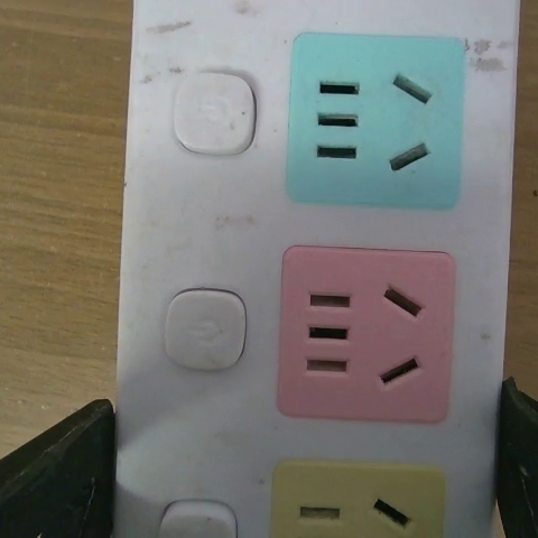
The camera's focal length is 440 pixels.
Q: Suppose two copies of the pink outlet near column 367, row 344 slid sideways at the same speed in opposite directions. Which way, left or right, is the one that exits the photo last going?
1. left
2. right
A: 1
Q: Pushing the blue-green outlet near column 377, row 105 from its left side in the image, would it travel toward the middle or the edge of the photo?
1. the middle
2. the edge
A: 2
